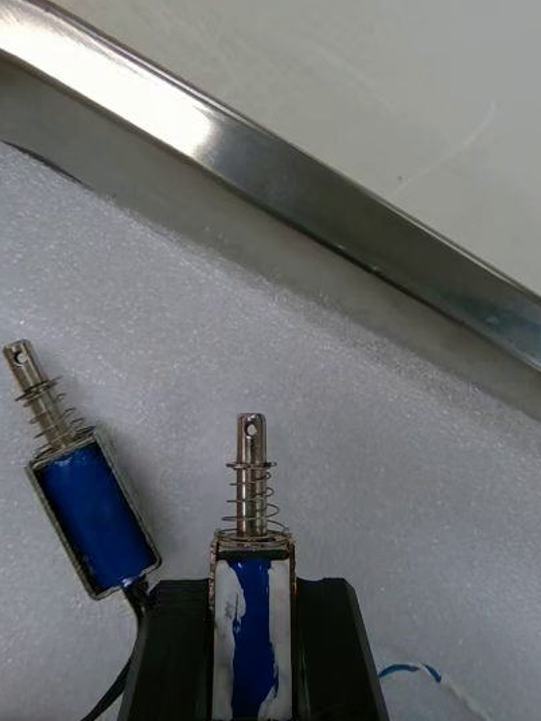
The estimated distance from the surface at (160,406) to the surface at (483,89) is 10.5cm.
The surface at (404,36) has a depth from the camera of 11.9cm.
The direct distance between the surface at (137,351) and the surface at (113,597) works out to 5.6cm.
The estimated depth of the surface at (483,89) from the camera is 12.3cm.
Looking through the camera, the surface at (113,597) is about 11.9cm away.
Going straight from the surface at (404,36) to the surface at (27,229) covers 9.5cm.
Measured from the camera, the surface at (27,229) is 10.8cm away.
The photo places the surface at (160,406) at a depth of 11.6cm.
